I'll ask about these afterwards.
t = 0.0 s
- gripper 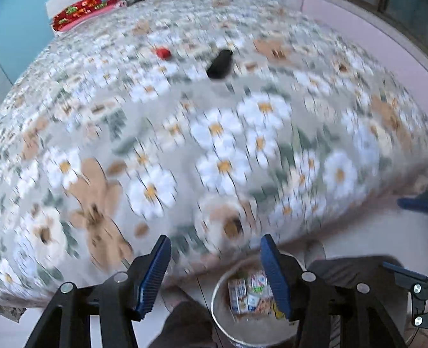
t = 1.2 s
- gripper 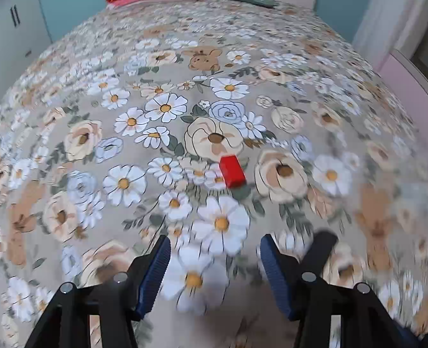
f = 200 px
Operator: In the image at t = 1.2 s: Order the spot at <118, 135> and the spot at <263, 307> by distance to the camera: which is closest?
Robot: the spot at <263, 307>
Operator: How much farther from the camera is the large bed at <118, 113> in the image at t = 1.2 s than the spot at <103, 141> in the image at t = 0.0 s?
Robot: 0.042 m
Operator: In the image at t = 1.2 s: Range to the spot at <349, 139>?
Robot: approximately 0.327 m
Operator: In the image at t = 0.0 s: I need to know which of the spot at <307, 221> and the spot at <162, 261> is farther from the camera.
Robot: the spot at <307, 221>
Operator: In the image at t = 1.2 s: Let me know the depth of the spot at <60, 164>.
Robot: approximately 0.259 m
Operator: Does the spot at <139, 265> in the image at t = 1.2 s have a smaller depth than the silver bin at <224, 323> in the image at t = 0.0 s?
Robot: yes
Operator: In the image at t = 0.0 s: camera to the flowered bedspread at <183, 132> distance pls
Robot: approximately 0.265 m
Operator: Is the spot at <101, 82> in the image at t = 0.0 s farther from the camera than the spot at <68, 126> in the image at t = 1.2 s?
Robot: yes
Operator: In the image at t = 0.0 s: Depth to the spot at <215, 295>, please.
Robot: approximately 0.380 m
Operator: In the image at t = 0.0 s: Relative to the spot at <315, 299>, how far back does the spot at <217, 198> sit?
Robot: approximately 0.171 m
